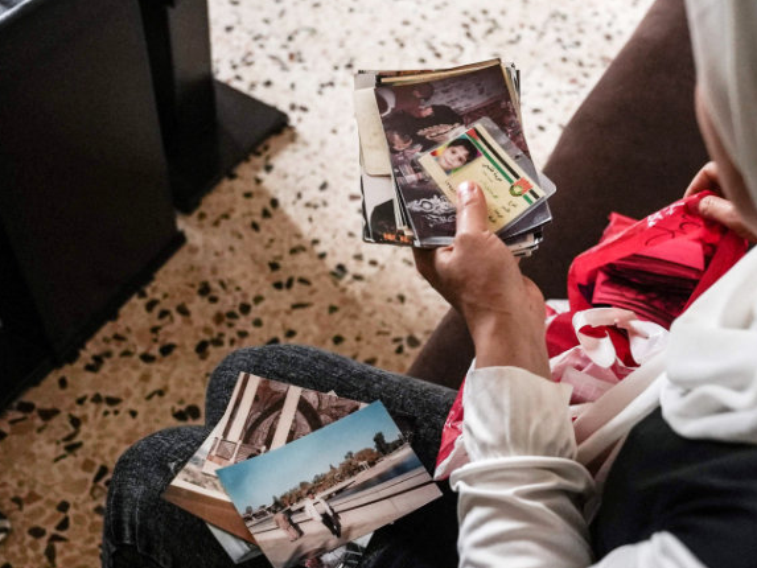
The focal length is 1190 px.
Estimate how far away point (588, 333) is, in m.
0.887
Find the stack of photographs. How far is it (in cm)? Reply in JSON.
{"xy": [447, 153], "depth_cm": 91.2}
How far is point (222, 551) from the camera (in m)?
0.810
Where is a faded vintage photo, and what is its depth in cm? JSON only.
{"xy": [329, 489], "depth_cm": 83.2}
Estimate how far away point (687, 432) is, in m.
0.650
